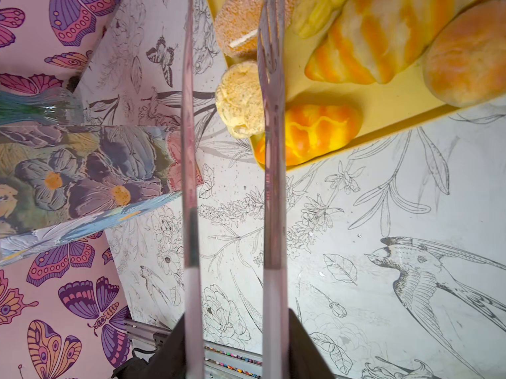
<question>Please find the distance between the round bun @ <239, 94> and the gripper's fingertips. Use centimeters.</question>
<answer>Approx. 23.6 cm</answer>
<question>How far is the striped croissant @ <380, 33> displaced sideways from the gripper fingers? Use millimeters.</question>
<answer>Right by 115 mm</answer>
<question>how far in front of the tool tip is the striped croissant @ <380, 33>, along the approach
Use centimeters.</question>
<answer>Approx. 15.9 cm</answer>
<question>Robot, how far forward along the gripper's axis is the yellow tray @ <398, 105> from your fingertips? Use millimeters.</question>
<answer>Approx. 176 mm</answer>
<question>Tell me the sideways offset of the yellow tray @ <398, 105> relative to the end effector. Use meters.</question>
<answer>Right by 0.157 m</answer>
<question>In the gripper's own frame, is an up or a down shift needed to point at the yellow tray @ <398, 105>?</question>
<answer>Up</answer>
